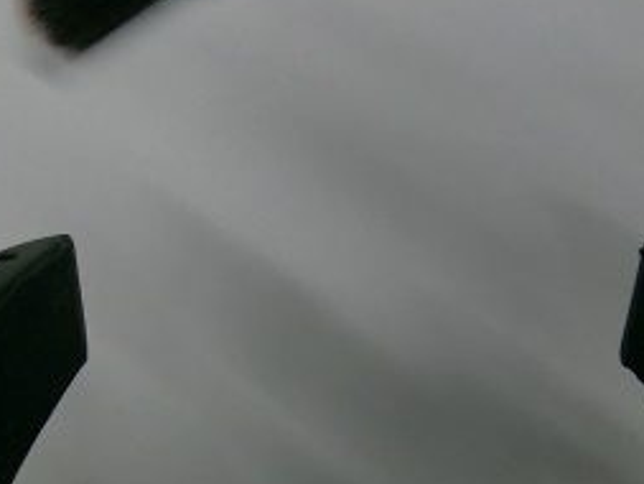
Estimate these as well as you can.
[request] How far off is the surface at (306, 240) from whoever took this picture (inches)?
[reply] Its depth is about 5.3 inches.
[request] The surface at (227, 149) is how far from the camera (inches)?
[reply] Close to 5.5 inches.
[request] Let me know the depth of the surface at (632, 345). Give it in inches.
[reply] Around 3.4 inches.
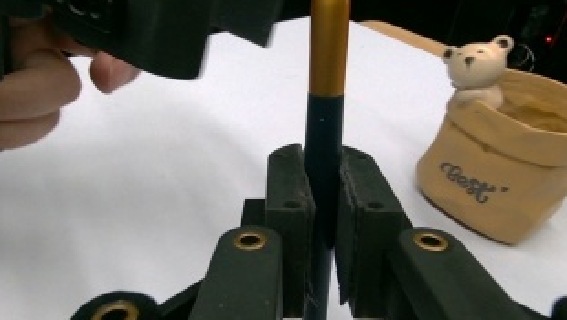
[request] How far off is the surface at (509, 92) from whoever took this picture (inches)?
[reply] Its depth is about 9.6 inches.
[request] The thin brush seen at (330, 28) is how far from the camera (inches)?
[reply] Close to 3.2 inches.
[request] Let me know the depth of the surface at (359, 74). Give it in inches.
[reply] Around 16.6 inches.
